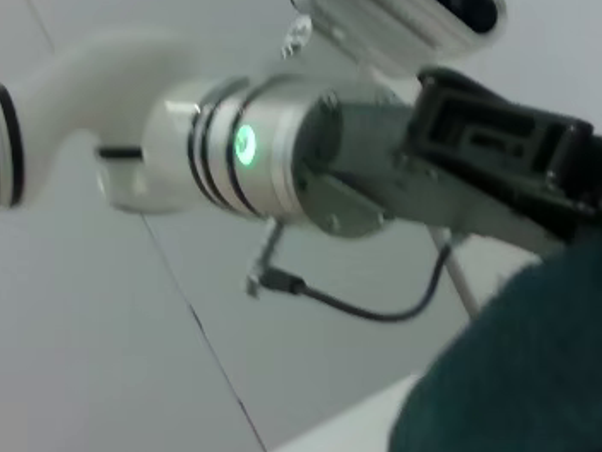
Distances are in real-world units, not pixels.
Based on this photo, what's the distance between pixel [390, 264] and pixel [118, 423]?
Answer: 0.43m
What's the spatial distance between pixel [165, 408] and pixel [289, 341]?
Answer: 0.20m
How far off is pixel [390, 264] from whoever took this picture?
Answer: 1.43m
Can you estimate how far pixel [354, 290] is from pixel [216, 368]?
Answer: 0.22m
